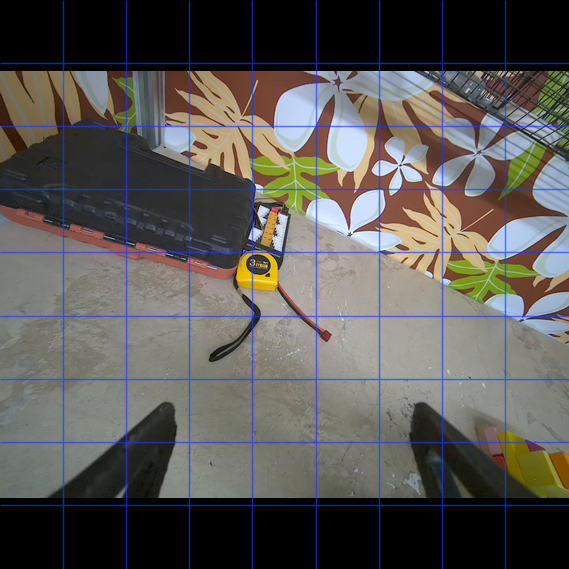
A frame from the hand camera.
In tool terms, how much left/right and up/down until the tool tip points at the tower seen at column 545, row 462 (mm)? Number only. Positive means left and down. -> -269, +187
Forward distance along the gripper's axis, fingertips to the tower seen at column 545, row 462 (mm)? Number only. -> 81
